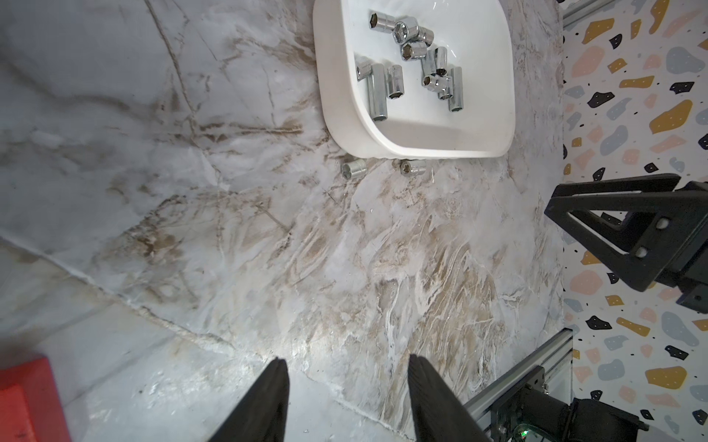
### Which one's further back, the desktop seen at [229, 229] or the corner socket seen at [353, 168]? Use a full sentence.
Of the desktop seen at [229, 229] and the corner socket seen at [353, 168], the one with the larger depth is the corner socket.

### depth from camera for the surface at [240, 164]
Use a full sentence.
The surface at [240, 164] sits 0.187 meters from the camera.

### Check: the surface at [565, 367] nearer than 0.3 meters to camera? Answer yes or no.
no

### So which is further, the surface at [306, 344] or the surface at [564, 304]? Use a full sentence.
When the surface at [306, 344] and the surface at [564, 304] are compared by camera distance, the farther is the surface at [564, 304].

